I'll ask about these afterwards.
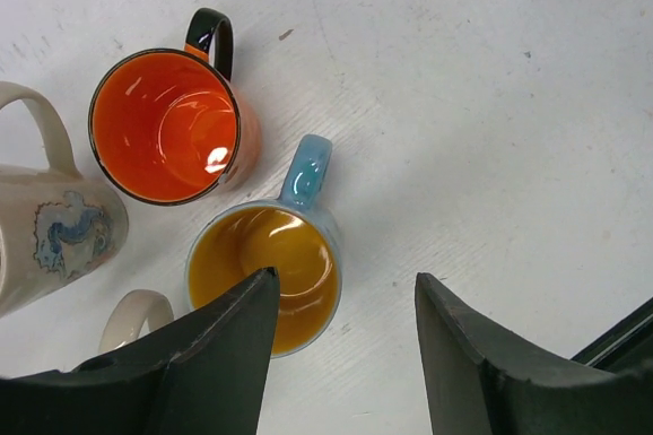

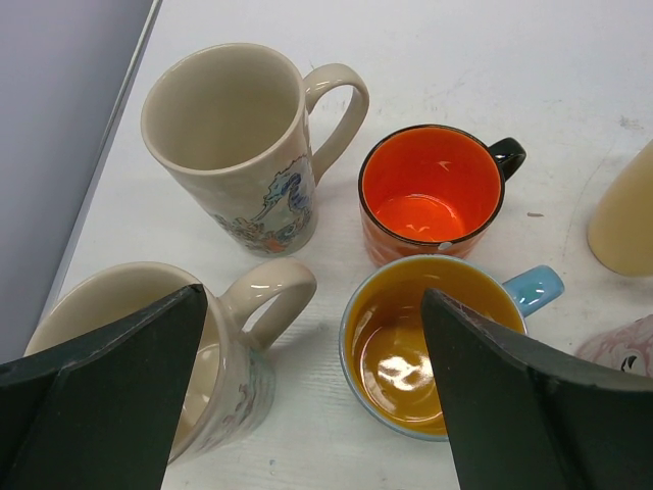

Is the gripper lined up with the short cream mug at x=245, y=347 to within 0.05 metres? no
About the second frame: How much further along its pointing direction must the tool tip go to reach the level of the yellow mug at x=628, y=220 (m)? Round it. 0.09
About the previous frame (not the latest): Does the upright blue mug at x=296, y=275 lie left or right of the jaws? left
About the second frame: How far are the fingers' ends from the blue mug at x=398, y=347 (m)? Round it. 0.16
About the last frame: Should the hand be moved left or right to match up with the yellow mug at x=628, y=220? right
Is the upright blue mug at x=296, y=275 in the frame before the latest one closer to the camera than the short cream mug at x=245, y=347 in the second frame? no
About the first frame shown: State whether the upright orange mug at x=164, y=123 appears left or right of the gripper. left
